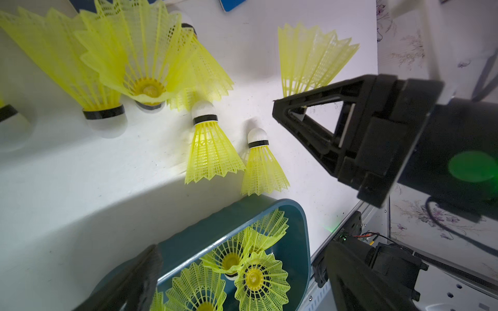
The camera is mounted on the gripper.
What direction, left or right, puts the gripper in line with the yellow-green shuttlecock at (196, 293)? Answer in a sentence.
That's left.
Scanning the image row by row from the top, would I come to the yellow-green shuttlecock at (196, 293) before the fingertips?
No.
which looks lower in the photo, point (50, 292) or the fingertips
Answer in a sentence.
Point (50, 292) is lower in the photo.
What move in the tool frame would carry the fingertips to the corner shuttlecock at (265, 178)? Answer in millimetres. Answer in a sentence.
In the gripper frame, the offset from the fingertips to the corner shuttlecock at (265, 178) is 23 millimeters right, 29 millimeters down and 108 millimeters forward.
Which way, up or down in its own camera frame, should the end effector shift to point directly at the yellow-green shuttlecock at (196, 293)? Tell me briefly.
Down, in the image.
